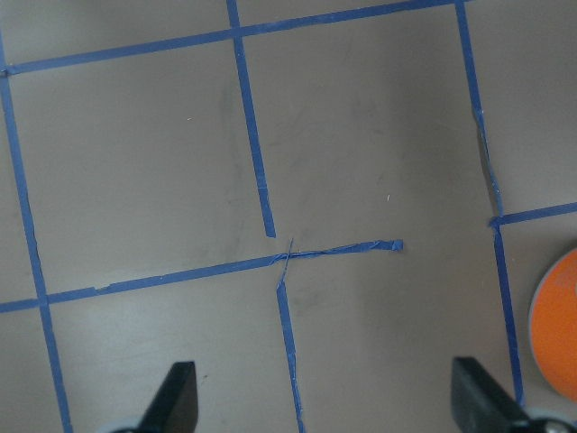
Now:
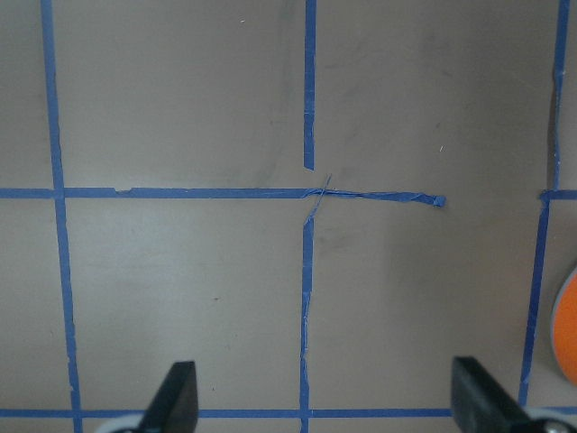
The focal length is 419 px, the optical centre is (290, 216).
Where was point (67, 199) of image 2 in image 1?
[51, 305]
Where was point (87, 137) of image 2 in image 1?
[62, 244]
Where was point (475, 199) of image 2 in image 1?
[430, 237]
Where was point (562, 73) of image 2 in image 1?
[481, 112]
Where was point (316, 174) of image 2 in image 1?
[279, 241]
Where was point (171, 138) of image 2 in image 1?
[140, 232]
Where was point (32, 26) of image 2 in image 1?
[2, 155]
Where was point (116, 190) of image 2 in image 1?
[96, 289]
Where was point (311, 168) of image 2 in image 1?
[273, 236]
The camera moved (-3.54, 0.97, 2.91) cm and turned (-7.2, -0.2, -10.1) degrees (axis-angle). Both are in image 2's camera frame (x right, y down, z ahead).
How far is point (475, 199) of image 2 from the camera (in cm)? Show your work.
Same point in image 1: (430, 237)
Lens distortion: small
With the camera's turn undone = (430, 237) rotated by (7.2, 0.2, 10.1) degrees = (430, 209)
Parallax in x = 430 - 475 = -45 px
Pixels from centre = 430 - 290 = 140 px
Depth = (focal length * move right - pixels from centre * move ahead) / parallax = (419 * (-3.54) - 140 * 2.91) / (-45) = (-1483.26 - 407.4) / (-45) = -1890.66 / (-45) = 42.0 cm
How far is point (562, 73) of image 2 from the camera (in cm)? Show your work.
Same point in image 1: (481, 112)
Lens distortion: small
With the camera's turn undone = (481, 112) rotated by (7.2, 0.2, 10.1) degrees = (510, 91)
Parallax in x = 510 - 562 = -52 px
Pixels from centre = 510 - 290 = 220 px
Depth = (focal length * move right - pixels from centre * move ahead) / parallax = (419 * (-3.54) - 220 * 2.91) / (-52) = (-1483.26 - 640.2) / (-52) = -2123.46 / (-52) = 40.8 cm
